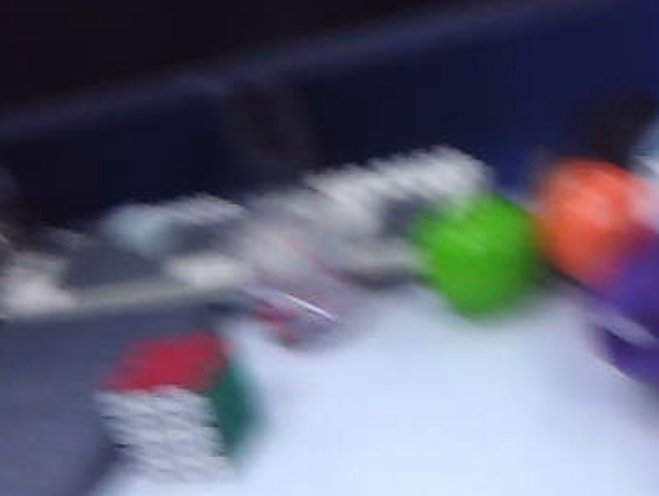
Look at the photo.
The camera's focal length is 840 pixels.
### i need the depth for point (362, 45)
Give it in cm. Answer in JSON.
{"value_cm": 61.4}

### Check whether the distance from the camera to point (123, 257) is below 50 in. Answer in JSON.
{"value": true}

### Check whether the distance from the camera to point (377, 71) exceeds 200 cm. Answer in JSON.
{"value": false}

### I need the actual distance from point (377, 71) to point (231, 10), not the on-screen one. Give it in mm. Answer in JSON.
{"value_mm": 162}

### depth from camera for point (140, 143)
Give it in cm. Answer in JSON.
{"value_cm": 85.4}

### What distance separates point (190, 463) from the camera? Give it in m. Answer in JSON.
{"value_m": 0.474}

